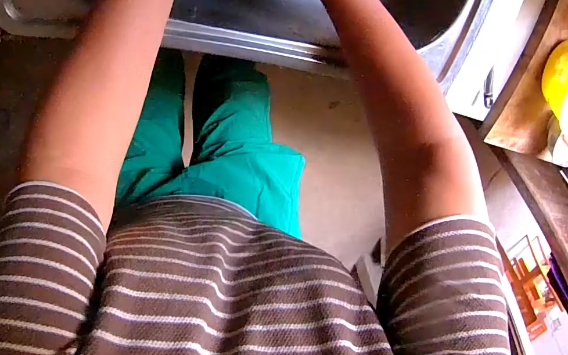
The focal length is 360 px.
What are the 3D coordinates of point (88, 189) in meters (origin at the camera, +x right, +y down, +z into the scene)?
(-0.152, 0.011, 0.251)

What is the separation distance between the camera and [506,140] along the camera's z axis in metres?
0.67

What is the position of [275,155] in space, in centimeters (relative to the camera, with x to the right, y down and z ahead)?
(-1.7, -4.0, 66.8)

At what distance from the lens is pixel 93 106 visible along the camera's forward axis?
0.784ft

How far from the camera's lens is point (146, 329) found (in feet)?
0.60

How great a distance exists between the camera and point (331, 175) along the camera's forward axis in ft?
5.78

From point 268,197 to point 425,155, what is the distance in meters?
0.37

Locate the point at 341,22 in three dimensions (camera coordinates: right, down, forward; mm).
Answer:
(61, -148, 325)

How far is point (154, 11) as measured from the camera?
0.26 metres

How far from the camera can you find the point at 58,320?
16.0 cm

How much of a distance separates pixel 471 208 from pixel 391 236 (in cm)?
7.1

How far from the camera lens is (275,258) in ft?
0.92

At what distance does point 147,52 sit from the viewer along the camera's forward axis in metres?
0.27

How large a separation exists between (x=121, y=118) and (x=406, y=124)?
9.34 inches

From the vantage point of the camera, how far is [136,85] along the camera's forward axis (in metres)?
0.27
